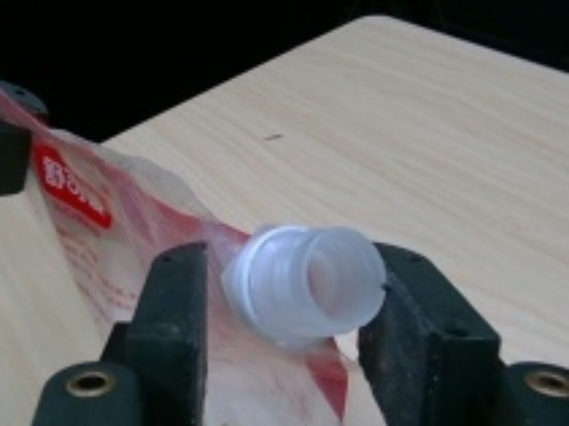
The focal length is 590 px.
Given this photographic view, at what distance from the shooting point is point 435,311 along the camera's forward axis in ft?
0.255

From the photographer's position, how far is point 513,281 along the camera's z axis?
0.338m

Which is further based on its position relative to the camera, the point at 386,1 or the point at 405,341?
the point at 386,1

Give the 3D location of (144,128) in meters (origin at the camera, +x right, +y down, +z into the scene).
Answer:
(-0.124, -0.074, 0.511)

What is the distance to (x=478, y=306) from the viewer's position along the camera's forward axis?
0.327 meters

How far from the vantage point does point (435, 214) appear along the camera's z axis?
38.7 centimetres

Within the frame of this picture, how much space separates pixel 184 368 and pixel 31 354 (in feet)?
0.985

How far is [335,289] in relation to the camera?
8.4cm

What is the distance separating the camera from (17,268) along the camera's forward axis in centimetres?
38.9

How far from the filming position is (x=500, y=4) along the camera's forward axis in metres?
1.472

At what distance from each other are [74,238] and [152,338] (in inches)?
4.13

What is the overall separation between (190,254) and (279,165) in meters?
0.347

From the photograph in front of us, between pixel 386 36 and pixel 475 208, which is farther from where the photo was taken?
pixel 386 36

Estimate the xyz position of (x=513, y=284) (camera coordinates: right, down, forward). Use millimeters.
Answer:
(127, 40, 336)

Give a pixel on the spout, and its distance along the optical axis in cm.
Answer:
[308,284], 8.3 cm

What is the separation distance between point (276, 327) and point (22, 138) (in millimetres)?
104

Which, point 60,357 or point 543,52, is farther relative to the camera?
point 543,52

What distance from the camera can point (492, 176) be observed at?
0.410 metres
